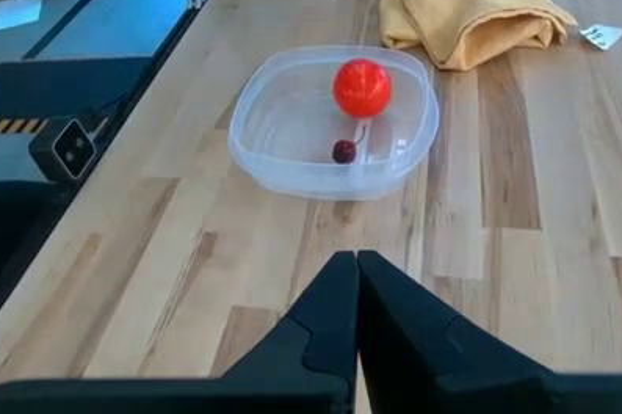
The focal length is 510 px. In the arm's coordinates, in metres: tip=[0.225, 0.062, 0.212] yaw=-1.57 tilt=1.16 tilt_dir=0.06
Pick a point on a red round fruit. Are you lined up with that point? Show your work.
Red round fruit: pixel (362, 87)
Spot straight below the gripper: below the picture
Offset right in the picture ≈ 0.014 m
Offset up in the picture ≈ 0.324 m
Picture right, in the arm's axes = (cos(yaw), sin(yaw)) = (cos(-1.57), sin(-1.57)) = (0.001, -1.000)
Picture up, in the arm's axes = (-sin(yaw), cos(yaw)) = (1.000, 0.001)
Move = offset right * picture right + offset up * picture up = 0.014 * (0.001, -1.000) + 0.324 * (1.000, 0.001) = (0.324, -0.014) m
New position = tip + move = (0.225, 0.062) + (0.324, -0.014) = (0.549, 0.048) m
Distance to move = sqrt(0.324^2 + (-0.014)^2) = 0.324 m
Lined up (within 0.02 m)? 0.324 >= 0.02, so no
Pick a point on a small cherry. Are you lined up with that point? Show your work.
Small cherry: pixel (345, 149)
Spot straight below the gripper: below the picture
Offset right in the picture ≈ -0.006 m
Offset up in the picture ≈ 0.278 m
Picture right, in the arm's axes = (cos(yaw), sin(yaw)) = (cos(-1.57), sin(-1.57)) = (0.001, -1.000)
Picture up, in the arm's axes = (-sin(yaw), cos(yaw)) = (1.000, 0.001)
Move = offset right * picture right + offset up * picture up = -0.006 * (0.001, -1.000) + 0.278 * (1.000, 0.001) = (0.278, 0.006) m
New position = tip + move = (0.225, 0.062) + (0.278, 0.006) = (0.503, 0.068) m
Distance to move = sqrt(0.278^2 + 0.006^2) = 0.278 m
Lined up (within 0.02 m)? 0.278 >= 0.02, so no
